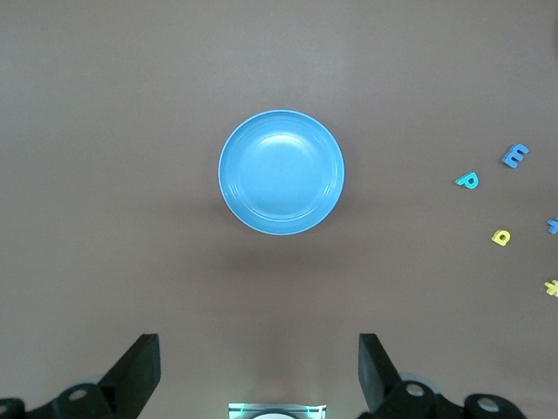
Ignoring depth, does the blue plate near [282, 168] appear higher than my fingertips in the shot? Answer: Yes.
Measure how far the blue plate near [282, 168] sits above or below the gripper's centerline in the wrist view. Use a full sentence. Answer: In the end effector frame, the vertical misalignment between the approach axis and the blue plate near [282, 168] is 0.10 m up.
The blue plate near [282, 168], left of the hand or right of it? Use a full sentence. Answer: The lateral correction needed for the blue plate near [282, 168] is to the right.
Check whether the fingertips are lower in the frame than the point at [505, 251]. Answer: Yes.
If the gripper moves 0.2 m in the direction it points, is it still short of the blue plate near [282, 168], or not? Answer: Yes
